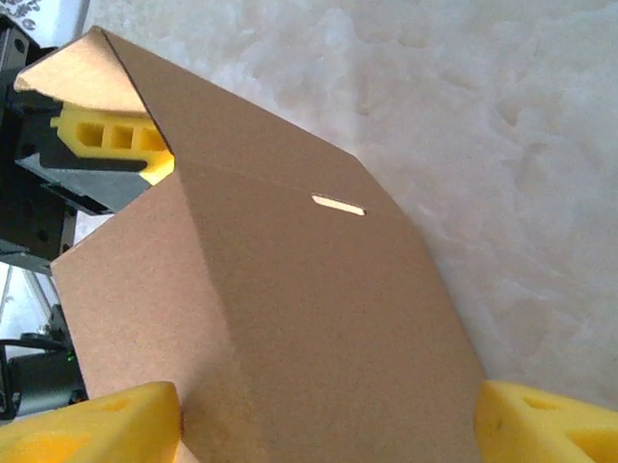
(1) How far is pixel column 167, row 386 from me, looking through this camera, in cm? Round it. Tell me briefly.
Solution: Pixel column 167, row 386 sits 9cm from the camera.
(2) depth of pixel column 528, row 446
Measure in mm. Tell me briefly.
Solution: From where the picture was taken, pixel column 528, row 446 is about 70mm away.
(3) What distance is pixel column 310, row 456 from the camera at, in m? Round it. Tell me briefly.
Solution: The depth of pixel column 310, row 456 is 0.09m.
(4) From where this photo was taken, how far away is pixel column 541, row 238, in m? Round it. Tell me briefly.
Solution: Pixel column 541, row 238 lies at roughly 0.19m from the camera.
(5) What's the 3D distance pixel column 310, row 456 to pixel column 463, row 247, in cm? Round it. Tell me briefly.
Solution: The real-world distance between pixel column 310, row 456 and pixel column 463, row 247 is approximately 15cm.
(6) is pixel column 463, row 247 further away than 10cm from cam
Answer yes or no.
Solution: yes
